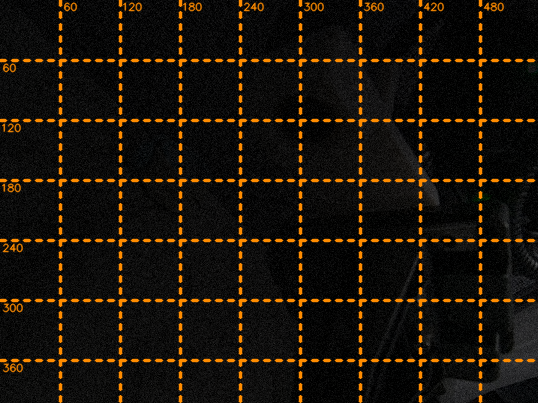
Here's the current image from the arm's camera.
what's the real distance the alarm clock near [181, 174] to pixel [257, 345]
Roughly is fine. 22 cm
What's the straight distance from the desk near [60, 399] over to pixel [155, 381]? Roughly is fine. 8 cm
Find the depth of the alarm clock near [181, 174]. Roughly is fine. 49 cm
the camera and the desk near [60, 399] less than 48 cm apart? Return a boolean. true
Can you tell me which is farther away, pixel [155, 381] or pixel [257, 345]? pixel [257, 345]
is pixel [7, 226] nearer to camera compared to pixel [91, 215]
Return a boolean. true
